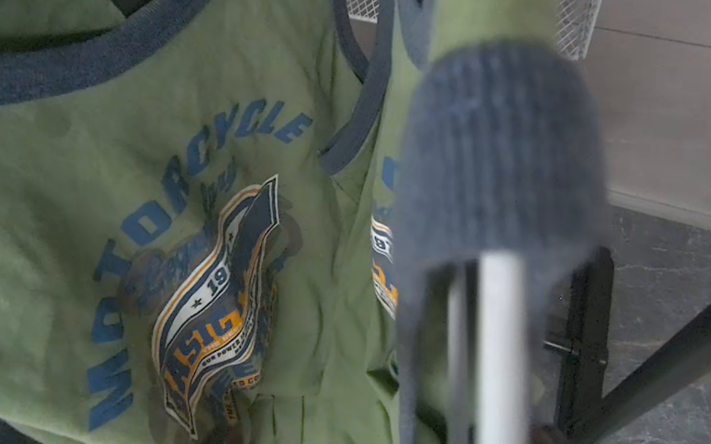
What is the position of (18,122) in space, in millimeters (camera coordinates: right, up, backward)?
(-121, 35, -192)

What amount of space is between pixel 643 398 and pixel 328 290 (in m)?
0.271

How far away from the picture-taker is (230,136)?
29.8cm

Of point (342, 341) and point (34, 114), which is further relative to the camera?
point (342, 341)

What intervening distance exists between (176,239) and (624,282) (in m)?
0.511

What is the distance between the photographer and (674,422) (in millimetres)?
518

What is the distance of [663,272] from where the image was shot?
0.586 m

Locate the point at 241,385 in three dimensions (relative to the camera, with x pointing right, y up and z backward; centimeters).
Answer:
(-9.0, -12.0, -43.8)

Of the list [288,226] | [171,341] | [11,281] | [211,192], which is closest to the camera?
[11,281]

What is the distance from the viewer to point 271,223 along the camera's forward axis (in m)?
0.394

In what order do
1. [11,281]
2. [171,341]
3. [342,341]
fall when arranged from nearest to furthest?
1. [11,281]
2. [171,341]
3. [342,341]

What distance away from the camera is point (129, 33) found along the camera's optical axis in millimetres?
201

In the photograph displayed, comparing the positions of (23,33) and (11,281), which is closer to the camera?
(23,33)

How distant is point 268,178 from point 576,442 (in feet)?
1.189

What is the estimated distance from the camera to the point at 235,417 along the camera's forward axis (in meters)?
0.445

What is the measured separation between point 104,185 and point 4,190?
0.136 ft

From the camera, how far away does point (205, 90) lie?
0.854 ft

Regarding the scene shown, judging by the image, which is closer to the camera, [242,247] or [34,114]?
[34,114]

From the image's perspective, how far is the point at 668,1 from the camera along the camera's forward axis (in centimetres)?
42.7

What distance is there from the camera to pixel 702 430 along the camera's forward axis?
0.511 metres

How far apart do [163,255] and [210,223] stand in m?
0.030

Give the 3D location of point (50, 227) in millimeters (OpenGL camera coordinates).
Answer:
(-125, -1, -222)

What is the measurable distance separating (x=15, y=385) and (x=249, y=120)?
15.9 cm
